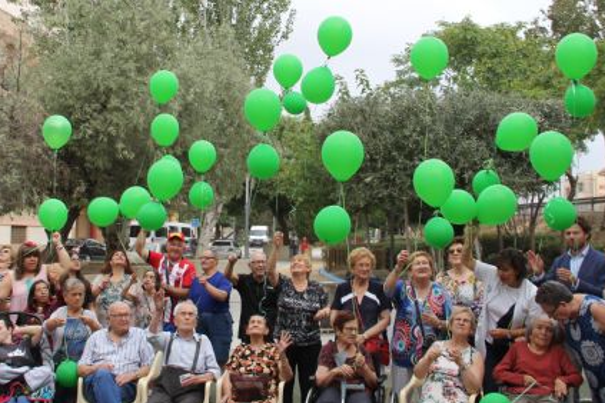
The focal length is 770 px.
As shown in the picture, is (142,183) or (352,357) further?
(142,183)

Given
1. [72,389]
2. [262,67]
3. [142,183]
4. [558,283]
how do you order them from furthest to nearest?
[262,67], [142,183], [72,389], [558,283]

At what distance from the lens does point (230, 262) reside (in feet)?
20.9

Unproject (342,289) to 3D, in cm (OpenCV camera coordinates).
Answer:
(30, 67, 589)

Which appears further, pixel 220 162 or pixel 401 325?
pixel 220 162

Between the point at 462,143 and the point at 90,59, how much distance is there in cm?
899

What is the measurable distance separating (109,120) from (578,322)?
388 inches

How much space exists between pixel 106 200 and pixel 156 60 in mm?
7023

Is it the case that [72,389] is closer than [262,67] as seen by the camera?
Yes

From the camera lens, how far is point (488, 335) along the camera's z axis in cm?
554

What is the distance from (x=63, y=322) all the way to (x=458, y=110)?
14.1m

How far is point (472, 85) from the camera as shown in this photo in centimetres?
2553

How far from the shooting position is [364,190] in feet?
62.3

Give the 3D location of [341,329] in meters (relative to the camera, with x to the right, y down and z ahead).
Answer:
(0.26, 0.88, 5.37)

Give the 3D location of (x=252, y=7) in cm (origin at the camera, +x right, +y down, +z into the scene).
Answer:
(-133, -516, 2013)

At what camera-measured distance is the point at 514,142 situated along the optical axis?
652 cm

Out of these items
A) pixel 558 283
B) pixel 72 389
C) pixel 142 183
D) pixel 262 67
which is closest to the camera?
pixel 558 283

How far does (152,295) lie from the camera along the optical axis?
6.61m

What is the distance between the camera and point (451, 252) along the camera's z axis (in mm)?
6421

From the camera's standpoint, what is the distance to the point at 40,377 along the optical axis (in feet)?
18.5

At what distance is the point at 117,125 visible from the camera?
13.3 m

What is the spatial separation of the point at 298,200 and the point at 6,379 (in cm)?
2089

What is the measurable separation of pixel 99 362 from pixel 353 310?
196 cm
